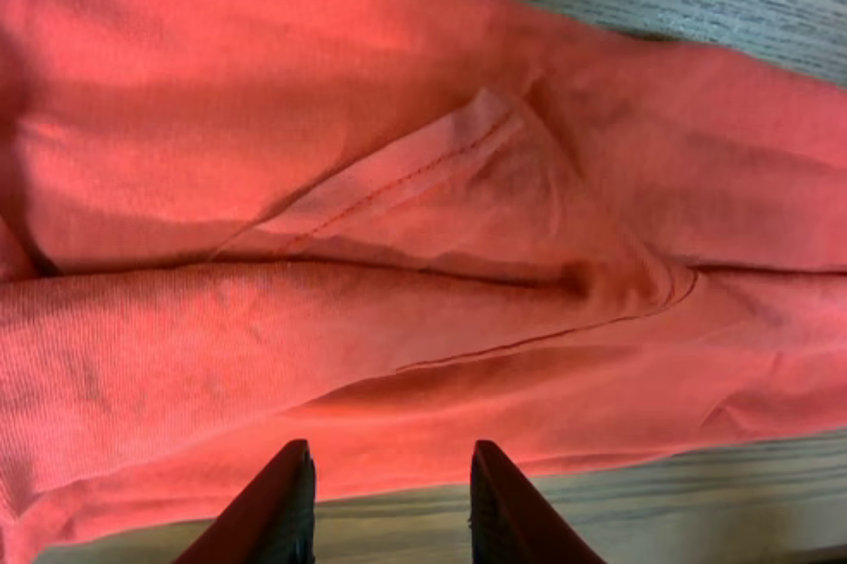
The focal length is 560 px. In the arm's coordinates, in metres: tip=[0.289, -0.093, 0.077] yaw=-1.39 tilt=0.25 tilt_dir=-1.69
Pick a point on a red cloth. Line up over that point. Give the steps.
Red cloth: at (310, 200)
Spot straight below the gripper: (325, 241)
Gap right in the image ≈ -0.004 m
Gap up in the image ≈ 0.014 m
Image right, in the arm's axes = (cos(yaw), sin(yaw)) = (cos(-1.39), sin(-1.39)) = (0.180, -0.984)
Image up, in the arm's axes = (-sin(yaw), cos(yaw)) = (0.984, 0.180)
Move = gap right × image right + gap up × image up = -0.004 × (0.180, -0.984) + 0.014 × (0.984, 0.180) = (0.013, 0.006) m
New position = tip + move = (0.289, -0.093) + (0.013, 0.006) = (0.302, -0.087) m
Length of the move = √(0.013² + 0.006²) = 0.014 m
Lined up before moving (within 0.02 m)? 0.014 < 0.02, so yes
